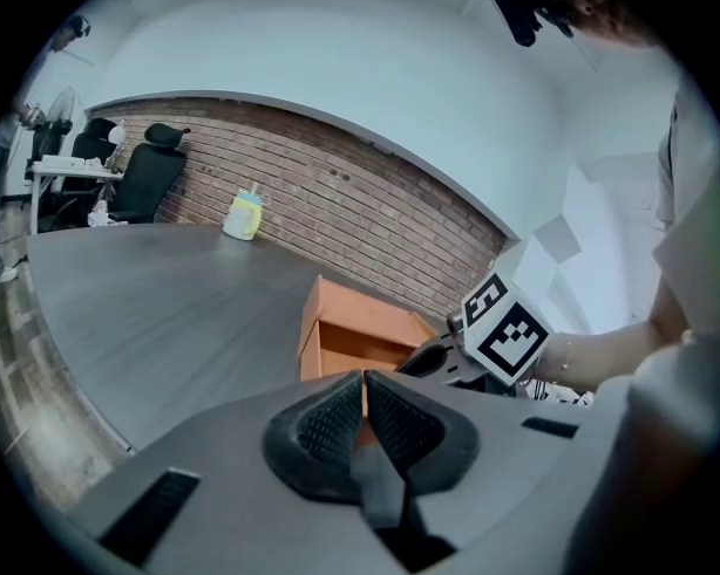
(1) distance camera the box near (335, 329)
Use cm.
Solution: 23.4
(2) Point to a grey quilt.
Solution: grey quilt not visible
